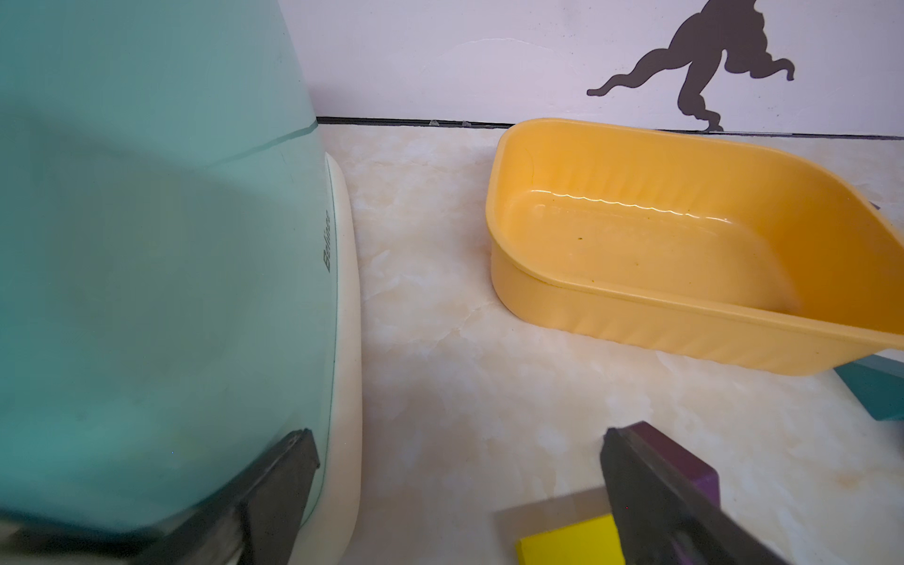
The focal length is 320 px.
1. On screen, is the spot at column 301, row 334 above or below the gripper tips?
above
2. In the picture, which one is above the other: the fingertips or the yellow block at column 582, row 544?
the fingertips
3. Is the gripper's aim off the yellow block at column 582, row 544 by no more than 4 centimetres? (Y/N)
N
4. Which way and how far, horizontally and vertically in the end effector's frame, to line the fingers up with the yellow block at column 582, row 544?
right: 2.1 inches, then down: 2.8 inches
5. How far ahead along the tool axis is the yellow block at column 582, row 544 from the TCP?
0.3 inches
